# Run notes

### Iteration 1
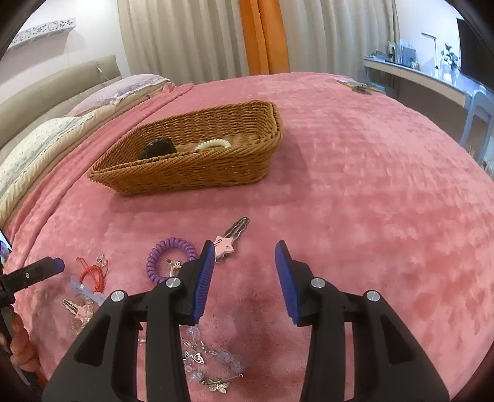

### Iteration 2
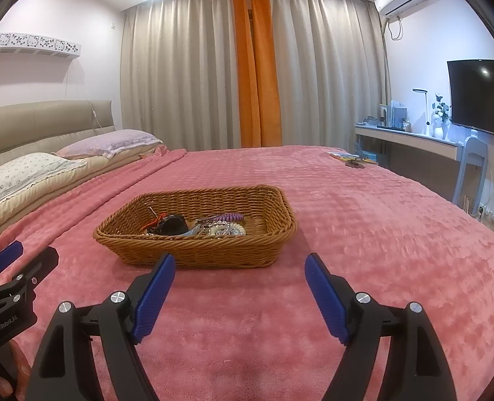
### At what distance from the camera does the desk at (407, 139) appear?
approximately 1.095 m

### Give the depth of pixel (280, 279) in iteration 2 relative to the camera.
approximately 0.235 m

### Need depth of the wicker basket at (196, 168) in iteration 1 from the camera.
approximately 0.200 m

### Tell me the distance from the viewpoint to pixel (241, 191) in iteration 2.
approximately 0.383 m

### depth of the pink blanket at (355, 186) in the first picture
approximately 0.200 m

